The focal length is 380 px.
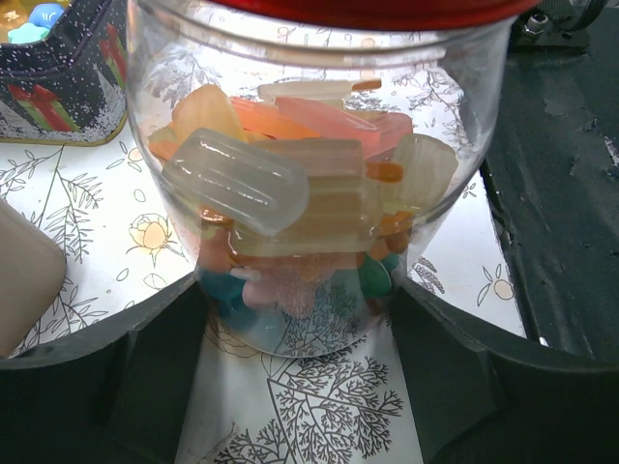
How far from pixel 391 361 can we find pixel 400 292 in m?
0.028

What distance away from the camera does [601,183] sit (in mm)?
182

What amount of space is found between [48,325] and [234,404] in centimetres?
7.9

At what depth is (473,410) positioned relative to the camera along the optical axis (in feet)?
0.250

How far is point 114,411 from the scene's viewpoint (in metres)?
0.075

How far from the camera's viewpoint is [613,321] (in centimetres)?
15.0

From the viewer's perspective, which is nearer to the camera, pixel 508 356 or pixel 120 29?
pixel 508 356

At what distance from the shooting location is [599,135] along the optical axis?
0.644 ft

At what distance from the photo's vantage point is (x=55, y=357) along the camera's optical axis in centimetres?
6.7

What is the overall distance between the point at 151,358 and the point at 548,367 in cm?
8.4

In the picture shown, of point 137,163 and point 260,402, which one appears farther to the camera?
point 137,163

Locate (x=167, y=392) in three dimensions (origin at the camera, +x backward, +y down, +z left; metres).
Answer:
(-0.105, 0.044, 0.038)

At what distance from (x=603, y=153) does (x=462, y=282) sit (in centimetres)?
11.2

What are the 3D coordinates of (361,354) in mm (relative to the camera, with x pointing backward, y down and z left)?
(-141, 44, -22)

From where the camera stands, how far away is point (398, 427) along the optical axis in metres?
0.129

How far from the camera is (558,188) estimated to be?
18.2 centimetres

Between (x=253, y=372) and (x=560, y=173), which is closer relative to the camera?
(x=253, y=372)

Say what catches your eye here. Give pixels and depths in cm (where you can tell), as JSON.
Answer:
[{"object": "candies", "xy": [291, 193], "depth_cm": 5.6}, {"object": "clear jar", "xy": [319, 105]}]
